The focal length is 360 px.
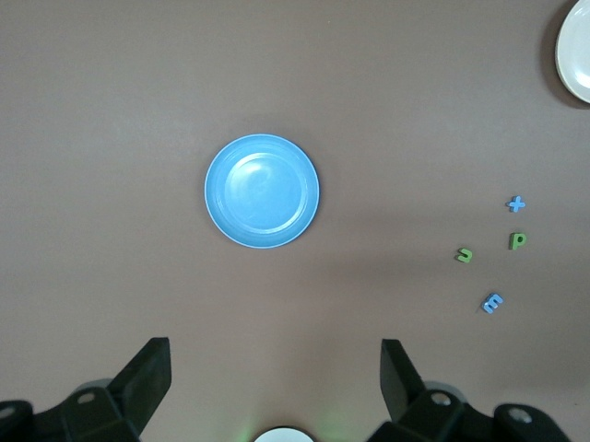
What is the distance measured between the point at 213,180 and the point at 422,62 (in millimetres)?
421

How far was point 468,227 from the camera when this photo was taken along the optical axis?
670 mm

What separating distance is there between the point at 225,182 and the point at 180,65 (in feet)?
0.70

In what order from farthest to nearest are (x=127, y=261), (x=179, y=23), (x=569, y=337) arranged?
(x=569, y=337) → (x=127, y=261) → (x=179, y=23)

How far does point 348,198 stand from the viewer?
65.3 cm

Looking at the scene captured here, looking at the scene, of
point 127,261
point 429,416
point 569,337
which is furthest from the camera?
point 569,337

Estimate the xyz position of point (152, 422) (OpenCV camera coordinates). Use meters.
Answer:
(-0.293, 0.399, 0.715)

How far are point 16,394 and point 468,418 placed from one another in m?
0.89

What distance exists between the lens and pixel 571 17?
59.5 centimetres

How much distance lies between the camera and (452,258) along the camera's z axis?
0.68 m

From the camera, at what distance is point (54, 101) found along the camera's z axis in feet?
2.01

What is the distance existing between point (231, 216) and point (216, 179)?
0.07 m

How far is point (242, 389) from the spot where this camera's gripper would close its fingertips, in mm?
614

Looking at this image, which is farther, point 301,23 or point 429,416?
point 301,23

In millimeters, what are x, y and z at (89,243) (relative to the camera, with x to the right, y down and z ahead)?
(-383, 34, 653)

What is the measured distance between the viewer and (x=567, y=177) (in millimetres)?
661

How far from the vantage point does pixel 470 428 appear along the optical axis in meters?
0.10

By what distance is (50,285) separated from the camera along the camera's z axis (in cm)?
66.3

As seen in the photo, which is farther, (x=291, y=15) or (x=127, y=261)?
(x=127, y=261)

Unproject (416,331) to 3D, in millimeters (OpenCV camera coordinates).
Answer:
(232, 209, 700)

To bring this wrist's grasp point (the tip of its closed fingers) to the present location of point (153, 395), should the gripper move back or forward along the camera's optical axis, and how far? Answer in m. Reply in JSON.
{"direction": "back", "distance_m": 0.029}

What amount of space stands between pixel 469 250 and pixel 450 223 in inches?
2.60

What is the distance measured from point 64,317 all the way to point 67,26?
1.701 ft

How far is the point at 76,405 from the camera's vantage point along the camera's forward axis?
101 millimetres

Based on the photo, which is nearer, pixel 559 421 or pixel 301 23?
pixel 301 23

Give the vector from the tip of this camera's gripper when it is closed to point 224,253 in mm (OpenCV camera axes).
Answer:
(-126, -9, 498)

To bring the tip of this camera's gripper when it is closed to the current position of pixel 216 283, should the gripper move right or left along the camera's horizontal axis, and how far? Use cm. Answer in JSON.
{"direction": "left", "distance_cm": 14.3}
